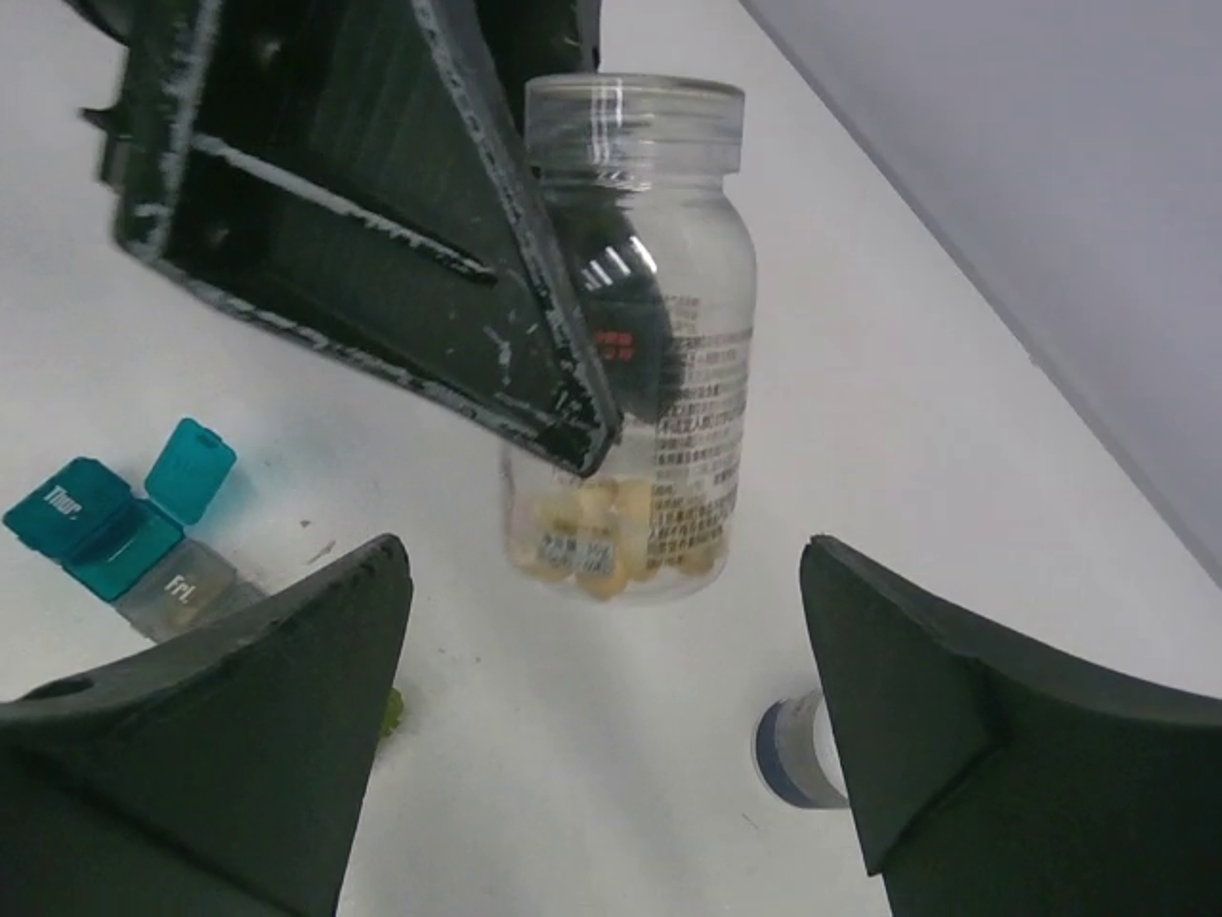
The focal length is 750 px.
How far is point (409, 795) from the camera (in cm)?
30.6
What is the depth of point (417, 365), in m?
0.13
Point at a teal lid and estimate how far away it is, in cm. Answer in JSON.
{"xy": [193, 467], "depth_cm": 30.1}
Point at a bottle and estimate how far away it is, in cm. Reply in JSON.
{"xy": [634, 153], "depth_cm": 11.9}
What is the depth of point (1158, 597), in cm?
45.3
